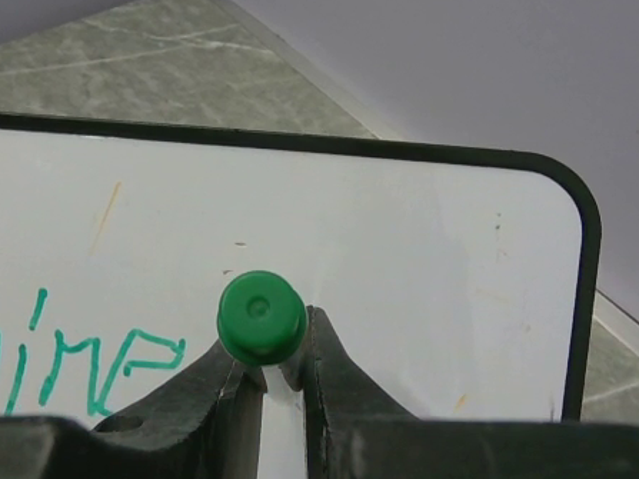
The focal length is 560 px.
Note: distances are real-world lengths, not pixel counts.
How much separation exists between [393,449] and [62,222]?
18.5 centimetres

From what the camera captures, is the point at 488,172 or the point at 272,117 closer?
the point at 488,172

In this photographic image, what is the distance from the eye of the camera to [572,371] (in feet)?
0.59

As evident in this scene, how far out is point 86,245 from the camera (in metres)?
0.19

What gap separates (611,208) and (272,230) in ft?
0.92

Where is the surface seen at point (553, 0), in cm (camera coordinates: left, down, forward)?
(-14.0, -14.3, 34.1)

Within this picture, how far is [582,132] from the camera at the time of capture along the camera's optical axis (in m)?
0.37

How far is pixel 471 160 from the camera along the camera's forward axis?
184 mm

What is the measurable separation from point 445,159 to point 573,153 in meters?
0.24

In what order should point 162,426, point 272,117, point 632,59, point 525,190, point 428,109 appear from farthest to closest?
1. point 272,117
2. point 428,109
3. point 632,59
4. point 525,190
5. point 162,426

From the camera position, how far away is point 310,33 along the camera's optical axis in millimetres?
566

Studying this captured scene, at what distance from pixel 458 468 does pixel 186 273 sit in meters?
0.17

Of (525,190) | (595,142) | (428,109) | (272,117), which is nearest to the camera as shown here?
(525,190)

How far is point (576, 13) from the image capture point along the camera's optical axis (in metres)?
0.33

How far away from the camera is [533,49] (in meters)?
0.37

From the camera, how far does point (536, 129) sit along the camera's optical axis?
395 millimetres

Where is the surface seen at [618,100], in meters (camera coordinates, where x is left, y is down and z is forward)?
(-0.177, -0.082, 0.337)

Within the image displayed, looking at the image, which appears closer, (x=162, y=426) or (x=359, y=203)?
(x=162, y=426)

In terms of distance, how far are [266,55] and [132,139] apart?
1.356ft

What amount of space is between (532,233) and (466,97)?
0.28 meters

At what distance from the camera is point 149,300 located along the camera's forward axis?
190 millimetres

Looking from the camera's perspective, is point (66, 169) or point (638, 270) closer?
point (66, 169)

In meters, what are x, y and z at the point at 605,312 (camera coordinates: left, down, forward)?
(-0.199, 0.051, 0.393)
